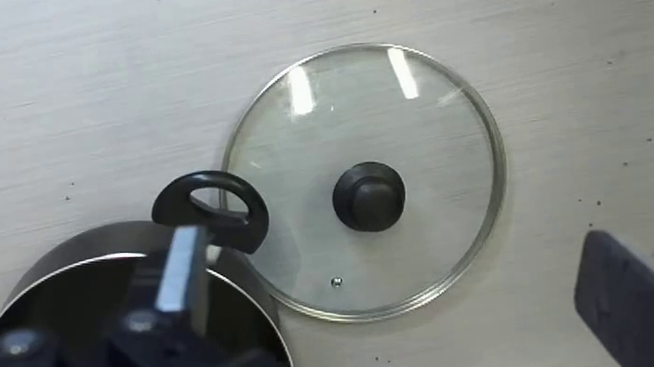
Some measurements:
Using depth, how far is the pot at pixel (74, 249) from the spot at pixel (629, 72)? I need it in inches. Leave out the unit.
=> 19.3
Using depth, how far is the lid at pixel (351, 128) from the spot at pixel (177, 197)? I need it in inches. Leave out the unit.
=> 7.0
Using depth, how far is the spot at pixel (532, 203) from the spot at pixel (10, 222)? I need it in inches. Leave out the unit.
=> 18.1
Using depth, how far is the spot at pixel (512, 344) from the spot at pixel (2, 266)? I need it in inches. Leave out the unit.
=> 18.7
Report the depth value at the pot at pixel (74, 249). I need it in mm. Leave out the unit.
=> 525
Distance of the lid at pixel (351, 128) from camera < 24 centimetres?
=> no
